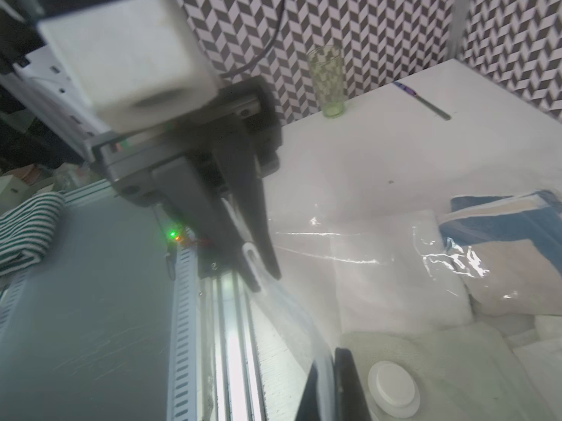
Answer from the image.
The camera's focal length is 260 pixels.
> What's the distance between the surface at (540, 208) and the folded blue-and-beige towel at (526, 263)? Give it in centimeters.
about 10cm
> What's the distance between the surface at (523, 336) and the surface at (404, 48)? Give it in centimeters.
about 68cm
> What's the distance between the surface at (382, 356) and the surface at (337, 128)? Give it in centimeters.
about 48cm
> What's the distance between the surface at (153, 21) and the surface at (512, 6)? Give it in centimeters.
about 77cm
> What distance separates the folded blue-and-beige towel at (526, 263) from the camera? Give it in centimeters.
about 30cm
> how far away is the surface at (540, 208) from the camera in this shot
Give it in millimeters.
about 343mm
